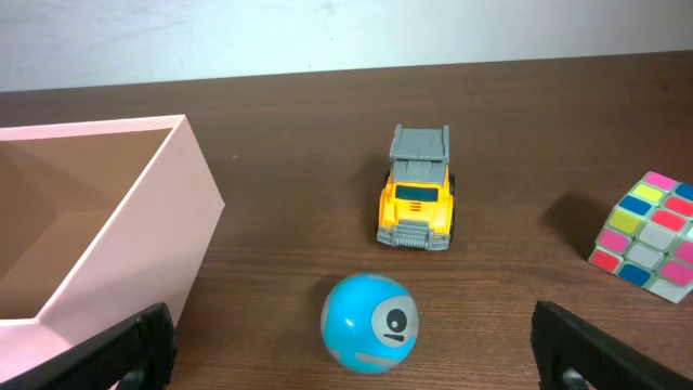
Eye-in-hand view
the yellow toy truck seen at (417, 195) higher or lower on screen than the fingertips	higher
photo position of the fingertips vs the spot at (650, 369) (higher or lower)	higher
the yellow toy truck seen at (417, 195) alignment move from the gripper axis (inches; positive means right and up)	2.2, -1.7
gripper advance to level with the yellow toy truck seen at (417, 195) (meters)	0.176
